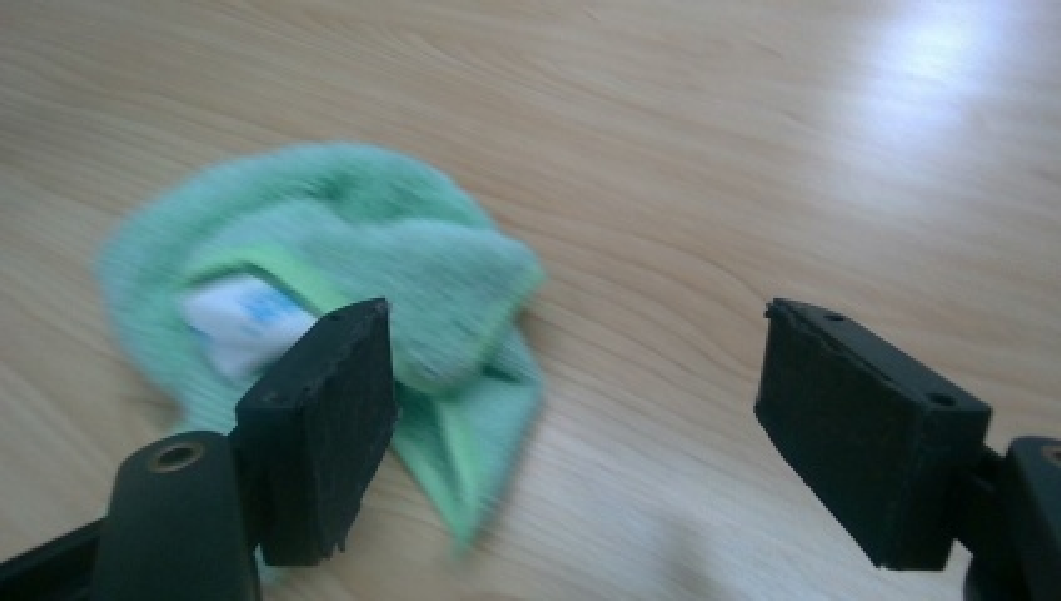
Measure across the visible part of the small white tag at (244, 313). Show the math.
True size ≈ 2.7 cm
Endpoints: (206, 352), (272, 287)
Apparent size = √((272 − 206)² + (352 − 287)²) = 93 px
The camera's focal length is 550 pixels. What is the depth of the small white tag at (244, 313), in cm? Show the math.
Depth = focal length × true size / apparent size = 550 × 2.7 / 93 = 16.0 cm
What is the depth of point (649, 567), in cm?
13.3
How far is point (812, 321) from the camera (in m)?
0.086
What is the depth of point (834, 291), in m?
0.180
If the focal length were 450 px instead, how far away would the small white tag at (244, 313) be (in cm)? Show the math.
Depth = focal length × true size / apparent size = 450 × 2.7 / 93 = 13.1 cm
